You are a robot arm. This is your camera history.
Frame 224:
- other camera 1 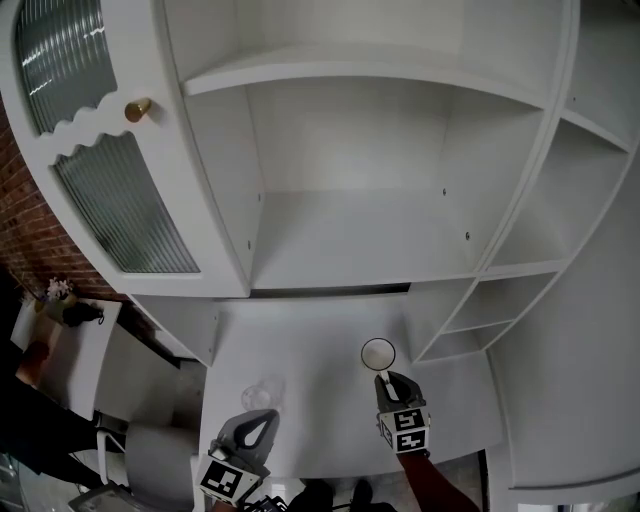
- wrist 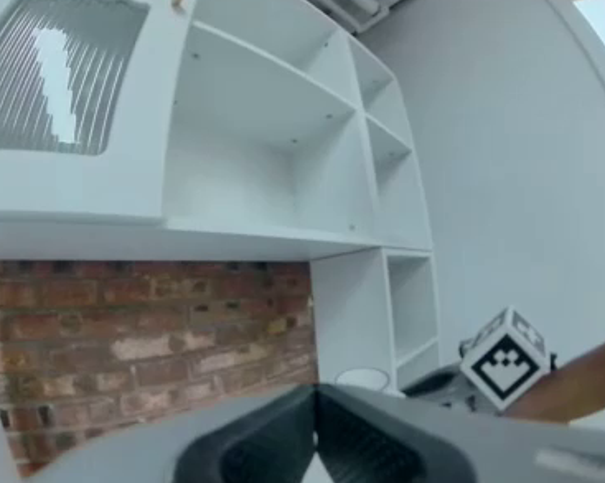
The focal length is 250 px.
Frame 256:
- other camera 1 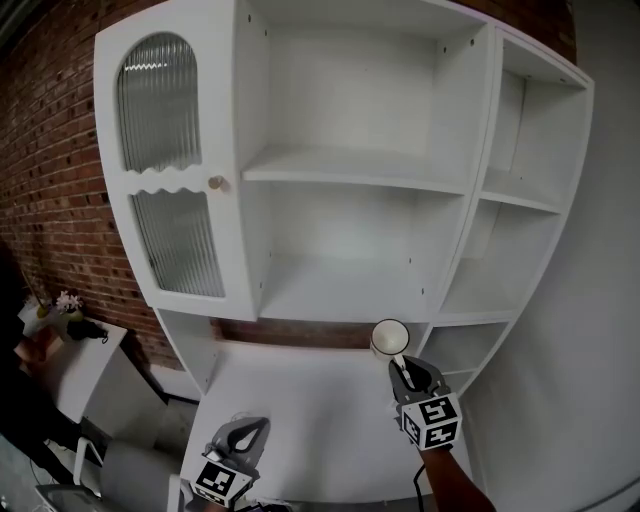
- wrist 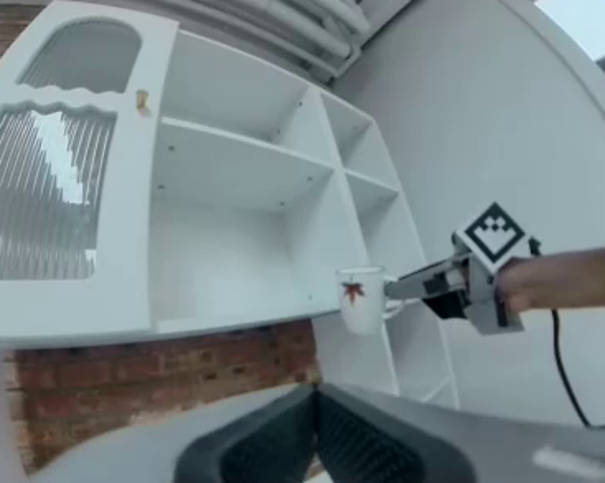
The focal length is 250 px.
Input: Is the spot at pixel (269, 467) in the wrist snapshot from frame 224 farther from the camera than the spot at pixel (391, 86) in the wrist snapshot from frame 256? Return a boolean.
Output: False
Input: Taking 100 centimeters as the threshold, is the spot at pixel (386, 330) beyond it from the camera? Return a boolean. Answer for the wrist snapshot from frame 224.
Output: False
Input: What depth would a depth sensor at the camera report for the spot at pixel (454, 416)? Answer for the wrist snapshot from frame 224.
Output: About 6.5 centimeters.
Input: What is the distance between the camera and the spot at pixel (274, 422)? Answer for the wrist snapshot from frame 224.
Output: About 7.4 centimeters.
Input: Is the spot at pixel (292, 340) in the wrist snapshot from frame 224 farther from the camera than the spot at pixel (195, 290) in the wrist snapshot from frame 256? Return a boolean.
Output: True
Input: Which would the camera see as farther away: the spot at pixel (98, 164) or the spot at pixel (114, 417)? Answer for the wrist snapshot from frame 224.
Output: The spot at pixel (114, 417).
